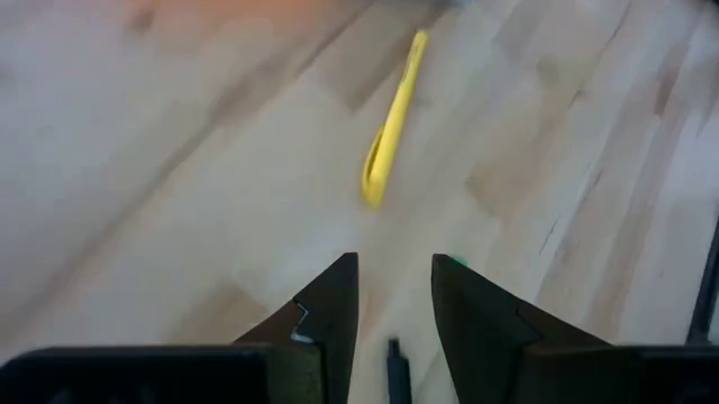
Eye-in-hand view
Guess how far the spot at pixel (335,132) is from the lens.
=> 9.1 inches
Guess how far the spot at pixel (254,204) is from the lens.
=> 8.1 inches
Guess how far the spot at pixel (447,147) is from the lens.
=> 10.1 inches
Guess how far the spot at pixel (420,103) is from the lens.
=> 10.1 inches
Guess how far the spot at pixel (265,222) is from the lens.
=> 8.1 inches
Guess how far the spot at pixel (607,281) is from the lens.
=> 10.9 inches
